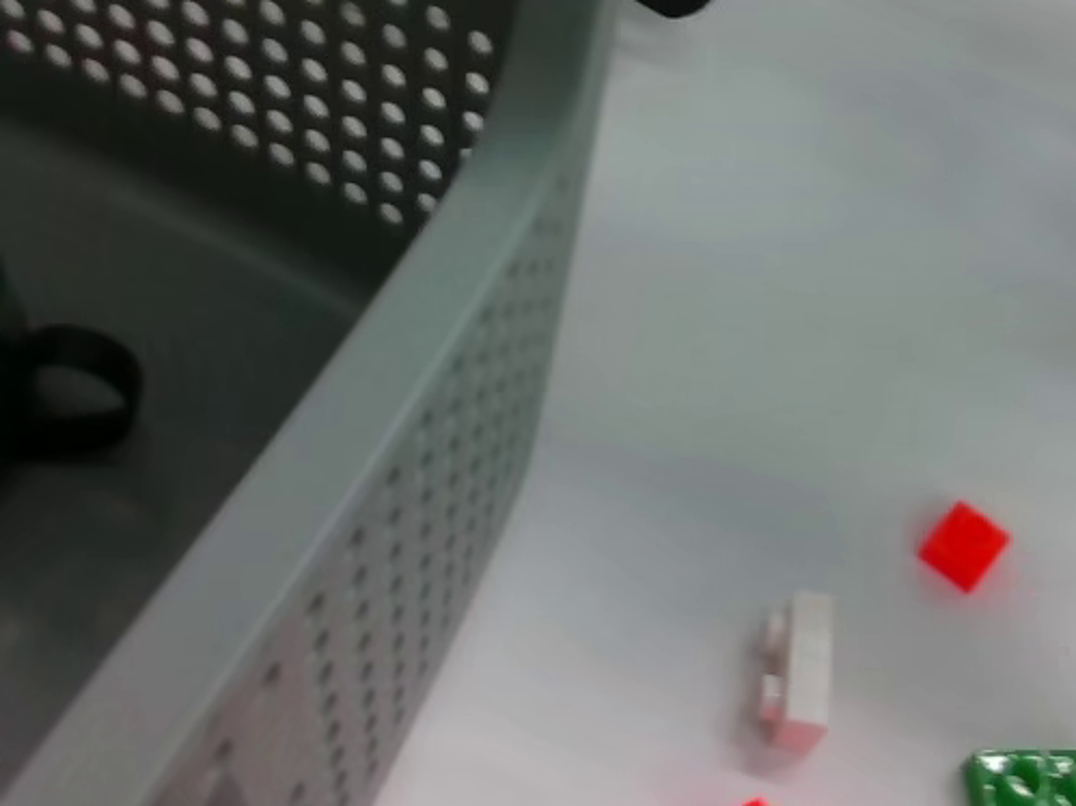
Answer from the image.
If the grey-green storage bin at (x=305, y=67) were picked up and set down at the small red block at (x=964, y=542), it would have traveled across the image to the right.
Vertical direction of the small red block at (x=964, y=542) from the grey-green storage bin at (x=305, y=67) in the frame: down
